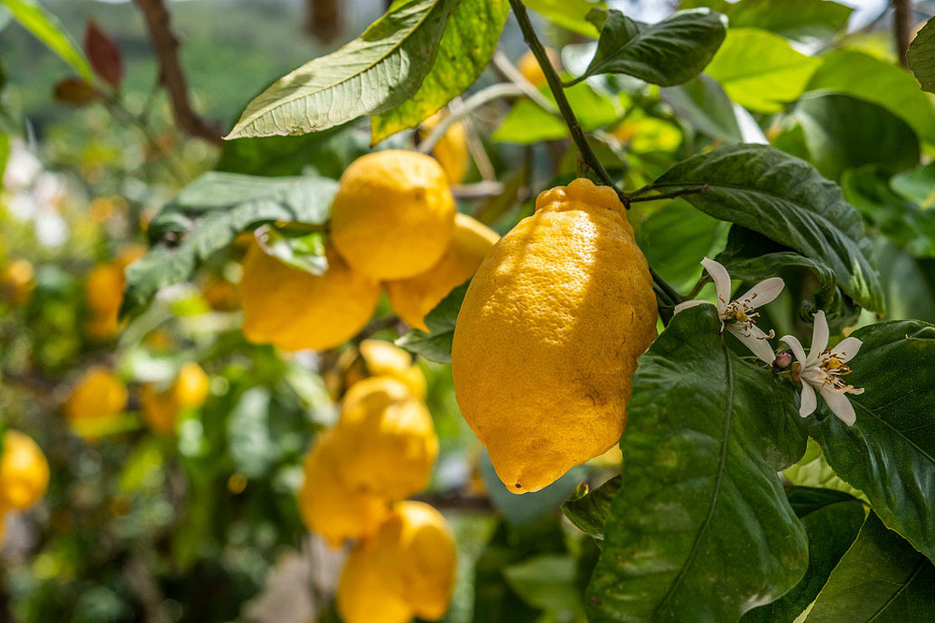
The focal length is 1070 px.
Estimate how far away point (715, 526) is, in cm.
31.4
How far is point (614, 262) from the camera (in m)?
0.362
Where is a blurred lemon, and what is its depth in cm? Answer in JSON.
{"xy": [393, 214], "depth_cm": 48.4}
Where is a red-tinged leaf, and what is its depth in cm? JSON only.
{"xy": [103, 54], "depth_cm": 84.7}
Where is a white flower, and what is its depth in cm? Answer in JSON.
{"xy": [825, 372], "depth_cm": 35.2}
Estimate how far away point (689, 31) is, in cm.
42.9
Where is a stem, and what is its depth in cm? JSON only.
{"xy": [466, 111], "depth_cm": 59.7}
